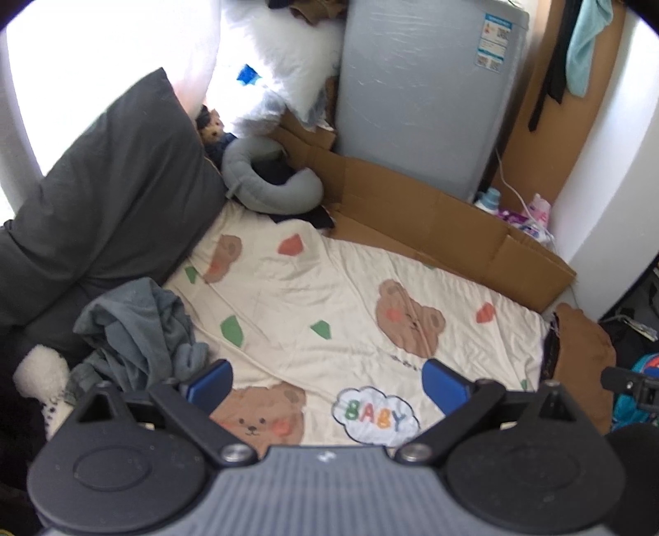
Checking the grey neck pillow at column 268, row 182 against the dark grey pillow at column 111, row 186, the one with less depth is the dark grey pillow.
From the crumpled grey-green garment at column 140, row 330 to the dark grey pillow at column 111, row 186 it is 28.0 cm.
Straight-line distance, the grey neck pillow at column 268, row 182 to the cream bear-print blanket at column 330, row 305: 33.5 cm.
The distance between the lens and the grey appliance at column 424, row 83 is 51.4 cm.
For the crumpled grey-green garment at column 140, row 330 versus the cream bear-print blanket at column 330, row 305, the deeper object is the cream bear-print blanket.
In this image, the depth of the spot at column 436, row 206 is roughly 67.8 cm.
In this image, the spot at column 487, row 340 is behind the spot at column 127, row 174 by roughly 18.2 cm.
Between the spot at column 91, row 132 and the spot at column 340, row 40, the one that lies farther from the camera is the spot at column 340, row 40.
